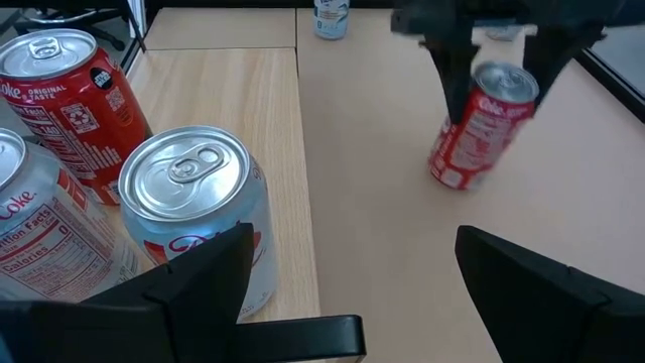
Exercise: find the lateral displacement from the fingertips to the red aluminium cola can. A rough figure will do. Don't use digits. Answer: right: one hundred twenty-eight millimetres
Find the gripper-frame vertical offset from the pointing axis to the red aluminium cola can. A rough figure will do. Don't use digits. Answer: up: three millimetres
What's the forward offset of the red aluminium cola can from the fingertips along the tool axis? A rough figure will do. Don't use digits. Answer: one hundred ninety-six millimetres
